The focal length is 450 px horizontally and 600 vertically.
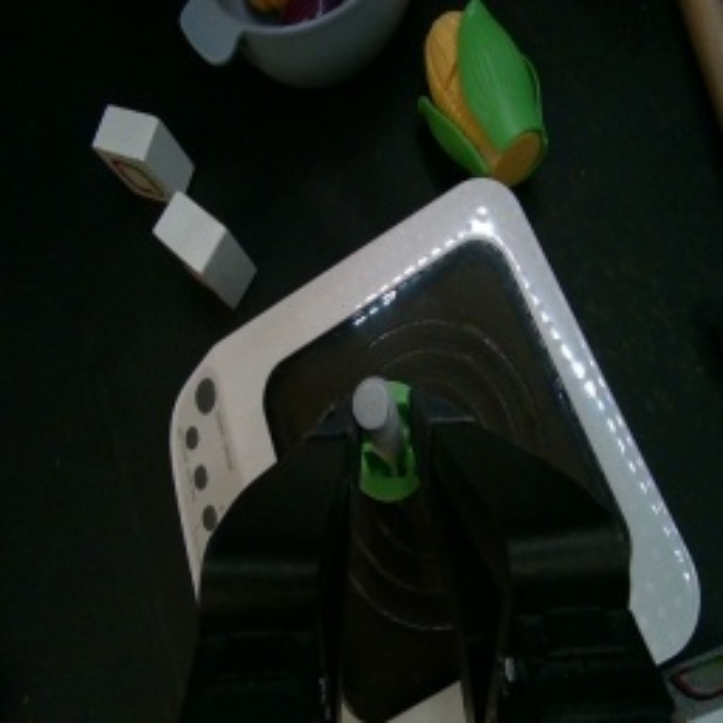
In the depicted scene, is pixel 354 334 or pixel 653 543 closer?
pixel 653 543

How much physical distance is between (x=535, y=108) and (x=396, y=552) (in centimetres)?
15.3

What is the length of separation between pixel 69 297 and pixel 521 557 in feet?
0.933

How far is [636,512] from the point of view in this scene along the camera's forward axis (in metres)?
0.152

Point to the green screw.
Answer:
[385,453]

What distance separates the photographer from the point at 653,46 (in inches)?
8.76

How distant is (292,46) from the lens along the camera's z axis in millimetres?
211

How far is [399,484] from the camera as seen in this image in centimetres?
15.6

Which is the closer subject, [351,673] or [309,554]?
[309,554]

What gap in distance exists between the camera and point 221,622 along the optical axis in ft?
0.229

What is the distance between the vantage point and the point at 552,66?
0.760 ft

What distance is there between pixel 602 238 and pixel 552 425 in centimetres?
8.3

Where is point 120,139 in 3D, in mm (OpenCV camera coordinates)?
(-131, -88, 236)

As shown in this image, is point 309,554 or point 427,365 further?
point 427,365

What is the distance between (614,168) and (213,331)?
0.211 m

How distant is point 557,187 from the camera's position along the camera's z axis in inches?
8.51

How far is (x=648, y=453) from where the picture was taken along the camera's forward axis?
182mm

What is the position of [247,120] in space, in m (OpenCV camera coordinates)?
(-0.071, -0.109, 0.268)
